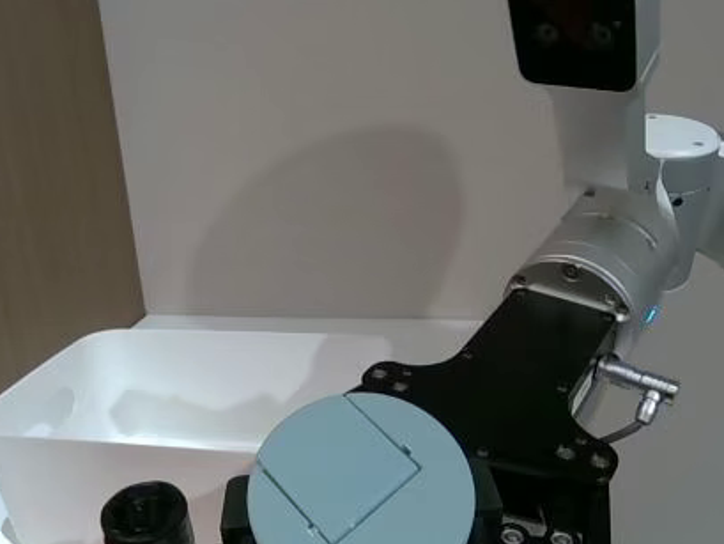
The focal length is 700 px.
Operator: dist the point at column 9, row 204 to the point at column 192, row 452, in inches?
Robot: 16.7 in.
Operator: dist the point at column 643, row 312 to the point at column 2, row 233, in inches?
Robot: 25.6 in.
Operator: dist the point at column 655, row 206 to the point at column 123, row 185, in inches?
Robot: 31.7 in.
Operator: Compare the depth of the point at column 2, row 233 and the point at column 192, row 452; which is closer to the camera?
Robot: The point at column 192, row 452.
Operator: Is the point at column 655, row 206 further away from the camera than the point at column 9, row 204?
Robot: Nope.
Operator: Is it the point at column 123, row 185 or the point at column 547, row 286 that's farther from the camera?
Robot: The point at column 123, row 185.
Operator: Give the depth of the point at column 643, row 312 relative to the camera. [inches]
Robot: 11.6 in.
